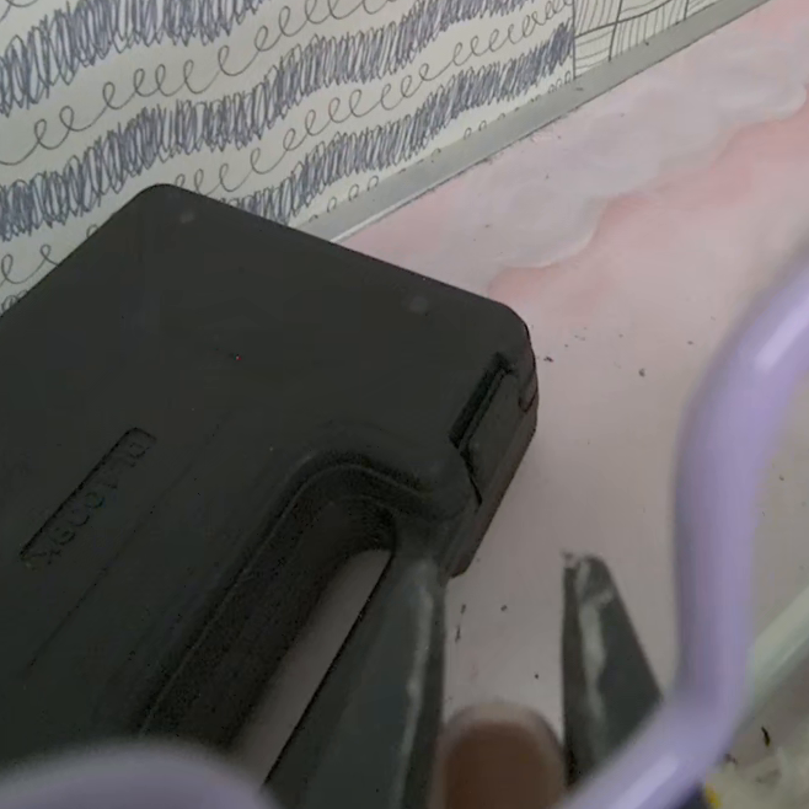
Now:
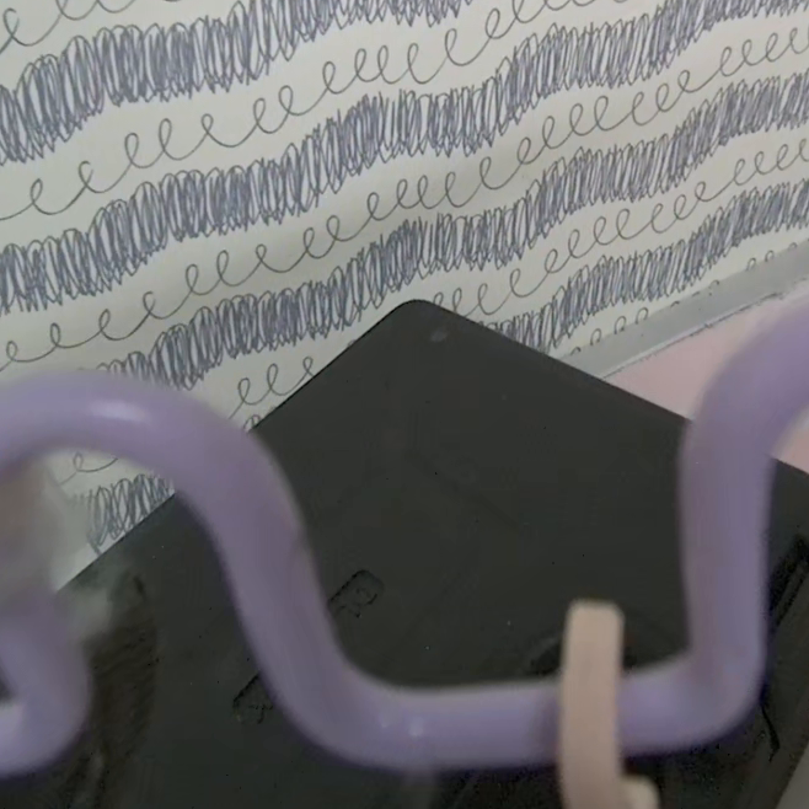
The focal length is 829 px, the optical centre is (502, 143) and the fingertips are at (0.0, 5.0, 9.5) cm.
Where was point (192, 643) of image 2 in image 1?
out of view
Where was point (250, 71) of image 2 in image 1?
out of view
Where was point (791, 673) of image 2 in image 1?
[491, 449]
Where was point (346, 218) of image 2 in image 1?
[80, 108]
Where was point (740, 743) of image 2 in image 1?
[454, 502]
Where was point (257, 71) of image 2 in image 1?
out of view
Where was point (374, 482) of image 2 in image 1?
[133, 353]
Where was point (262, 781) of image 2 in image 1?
[53, 612]
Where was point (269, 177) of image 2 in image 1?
out of view
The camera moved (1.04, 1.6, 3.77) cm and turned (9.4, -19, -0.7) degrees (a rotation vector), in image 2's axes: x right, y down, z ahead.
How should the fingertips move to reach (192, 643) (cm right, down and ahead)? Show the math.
In image 1: out of view, so can't triangulate
Estimated depth: about 22.5 cm
Right of the camera: about -8.4 cm
Down from the camera: about 12.7 cm
From the fingertips = (right, down, depth) - fingertips = (-8.4, 12.7, 22.5) - (0.0, 5.0, 9.5) = (-8.4, 7.7, 13.0) cm
Between the fingers? no
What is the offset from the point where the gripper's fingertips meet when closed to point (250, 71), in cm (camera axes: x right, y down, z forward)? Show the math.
In image 1: out of view, so can't triangulate
Estimated depth: about 31.2 cm
Right of the camera: about -9.5 cm
Down from the camera: about -2.5 cm
From the fingertips = (right, down, depth) - fingertips = (-9.5, -2.5, 31.2) - (0.0, 5.0, 9.5) = (-9.5, -7.5, 21.7) cm
Between the fingers? no
